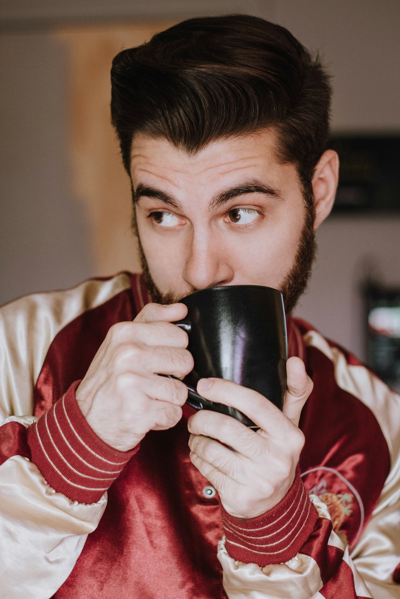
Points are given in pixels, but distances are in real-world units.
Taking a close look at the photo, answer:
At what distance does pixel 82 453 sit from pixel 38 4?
2.53 metres

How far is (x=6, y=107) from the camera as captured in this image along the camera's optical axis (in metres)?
2.56

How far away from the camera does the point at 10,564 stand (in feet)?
2.21

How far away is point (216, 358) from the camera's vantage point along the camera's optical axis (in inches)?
25.2

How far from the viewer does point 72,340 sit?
984 mm

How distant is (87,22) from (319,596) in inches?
101

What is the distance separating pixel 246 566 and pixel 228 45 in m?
0.81

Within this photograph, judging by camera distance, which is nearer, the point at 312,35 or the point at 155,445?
the point at 155,445

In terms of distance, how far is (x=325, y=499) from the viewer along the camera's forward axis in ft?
3.17

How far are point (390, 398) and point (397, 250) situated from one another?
5.60 ft

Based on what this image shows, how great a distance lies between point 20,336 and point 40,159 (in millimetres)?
1811

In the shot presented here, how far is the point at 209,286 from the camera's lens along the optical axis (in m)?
0.85

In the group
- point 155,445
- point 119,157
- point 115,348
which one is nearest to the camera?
point 115,348

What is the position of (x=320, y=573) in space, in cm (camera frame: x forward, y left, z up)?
(71, -16, -36)

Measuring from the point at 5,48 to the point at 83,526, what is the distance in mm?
2519

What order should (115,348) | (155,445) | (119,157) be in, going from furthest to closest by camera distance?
(119,157)
(155,445)
(115,348)

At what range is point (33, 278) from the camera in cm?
262

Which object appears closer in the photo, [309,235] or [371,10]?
[309,235]

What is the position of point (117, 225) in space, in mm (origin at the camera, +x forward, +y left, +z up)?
(2572, 392, 354)

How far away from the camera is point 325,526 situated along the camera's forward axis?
2.41 ft

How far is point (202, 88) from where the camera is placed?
0.89 metres

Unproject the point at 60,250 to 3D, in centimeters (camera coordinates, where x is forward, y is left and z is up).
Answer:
(262, 68, 23)

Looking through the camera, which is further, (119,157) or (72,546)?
(119,157)
